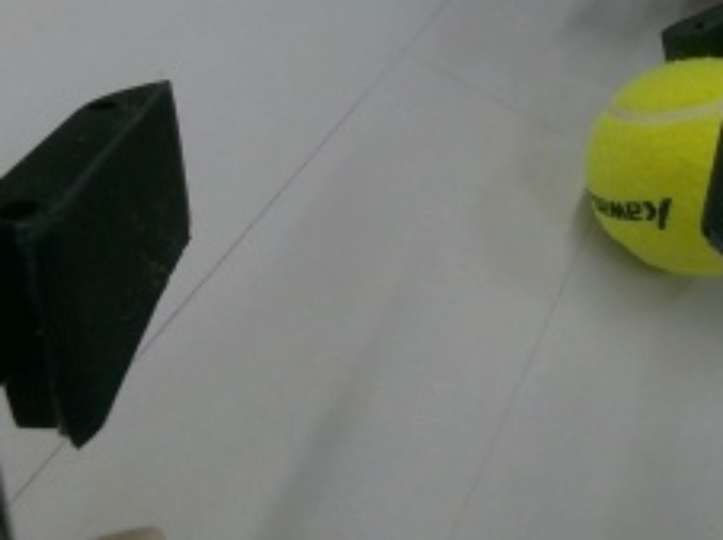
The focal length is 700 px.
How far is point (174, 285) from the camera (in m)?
0.196
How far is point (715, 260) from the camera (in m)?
0.198
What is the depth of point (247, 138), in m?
0.233
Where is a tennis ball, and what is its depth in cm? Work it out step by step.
Position in the image: (654, 132)
Endpoints: (640, 258), (702, 60)
Apparent span = sqrt((702 - 640)^2 + (258 - 60)^2) = 207 px
Real span: about 6.1 cm
Distance from the camera = focal length * real span / apparent span = 700 * 6.1 / 207 = 20.6 cm
